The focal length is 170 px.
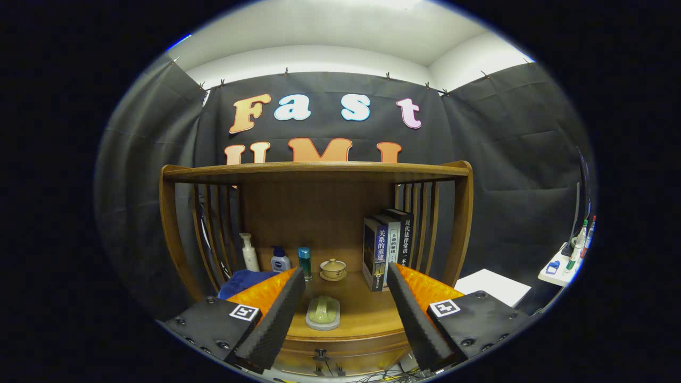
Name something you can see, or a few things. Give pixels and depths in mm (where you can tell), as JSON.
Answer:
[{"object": "white pump bottle", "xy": [248, 253], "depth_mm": 470}, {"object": "teal tube", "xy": [305, 263], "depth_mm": 497}, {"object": "wooden shelf", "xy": [318, 171], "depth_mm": 226}, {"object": "lidded tea bowl", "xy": [332, 268], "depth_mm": 502}, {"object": "blue-and-white bottle", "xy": [280, 260], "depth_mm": 489}, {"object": "small dark knob", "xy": [321, 353]}]

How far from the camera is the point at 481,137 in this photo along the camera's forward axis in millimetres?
904

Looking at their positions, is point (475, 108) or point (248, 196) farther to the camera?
point (475, 108)

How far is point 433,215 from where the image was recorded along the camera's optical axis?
355 mm

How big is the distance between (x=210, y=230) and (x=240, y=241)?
0.565 ft

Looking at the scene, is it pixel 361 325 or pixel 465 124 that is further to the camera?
pixel 465 124

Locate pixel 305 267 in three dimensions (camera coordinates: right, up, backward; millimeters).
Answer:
(-130, -251, -502)

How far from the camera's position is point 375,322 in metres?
0.30

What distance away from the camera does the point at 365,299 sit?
40.1cm

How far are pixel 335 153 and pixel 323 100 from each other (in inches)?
16.95

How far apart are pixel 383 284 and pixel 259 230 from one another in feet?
1.50

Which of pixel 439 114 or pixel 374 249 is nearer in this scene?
pixel 374 249

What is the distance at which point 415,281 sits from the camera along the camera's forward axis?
0.346 ft

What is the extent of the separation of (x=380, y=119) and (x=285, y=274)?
1.16 m

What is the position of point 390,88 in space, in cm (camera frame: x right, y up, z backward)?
(33.7, 97.3, -104.3)

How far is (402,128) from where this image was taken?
3.488 ft

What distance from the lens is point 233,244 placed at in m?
0.44

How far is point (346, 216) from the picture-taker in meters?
0.59
